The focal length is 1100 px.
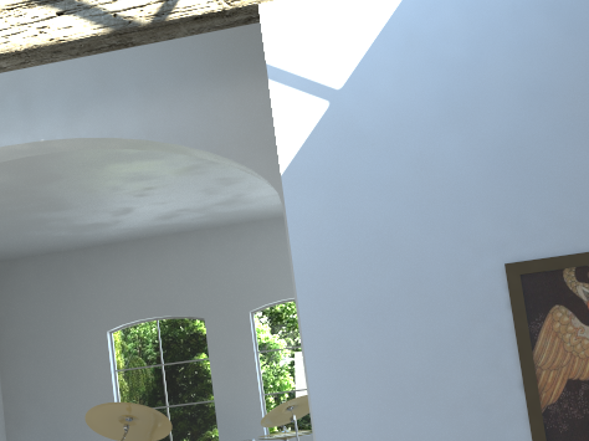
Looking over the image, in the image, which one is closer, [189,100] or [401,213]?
[401,213]

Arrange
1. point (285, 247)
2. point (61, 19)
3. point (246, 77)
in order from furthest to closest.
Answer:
1. point (285, 247)
2. point (246, 77)
3. point (61, 19)

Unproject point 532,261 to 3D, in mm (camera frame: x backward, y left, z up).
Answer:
(-3551, -746, -131)

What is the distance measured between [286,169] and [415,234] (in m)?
0.48

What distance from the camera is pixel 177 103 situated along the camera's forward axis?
202 inches

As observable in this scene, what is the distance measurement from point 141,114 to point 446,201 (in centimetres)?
200

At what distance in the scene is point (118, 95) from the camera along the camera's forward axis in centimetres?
519

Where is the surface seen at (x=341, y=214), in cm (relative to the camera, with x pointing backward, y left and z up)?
(-366, -15, 2)

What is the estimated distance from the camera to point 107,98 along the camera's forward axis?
5191 millimetres

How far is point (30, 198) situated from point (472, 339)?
5.11 metres

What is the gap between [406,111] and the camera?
369 cm

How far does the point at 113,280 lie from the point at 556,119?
24.0ft

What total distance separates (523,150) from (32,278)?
7.68m

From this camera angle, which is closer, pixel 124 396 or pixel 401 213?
pixel 401 213

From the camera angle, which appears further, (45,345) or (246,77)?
(45,345)

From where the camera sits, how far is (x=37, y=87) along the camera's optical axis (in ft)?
17.2

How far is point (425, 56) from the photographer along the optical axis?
3.71m

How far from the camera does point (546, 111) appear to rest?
11.9 ft

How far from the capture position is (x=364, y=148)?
369cm

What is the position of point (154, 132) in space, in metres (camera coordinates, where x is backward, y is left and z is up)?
(-5.13, 0.65, 0.41)

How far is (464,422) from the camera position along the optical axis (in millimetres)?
3513

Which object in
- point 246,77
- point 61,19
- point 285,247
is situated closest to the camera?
point 61,19

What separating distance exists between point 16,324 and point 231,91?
20.0 ft
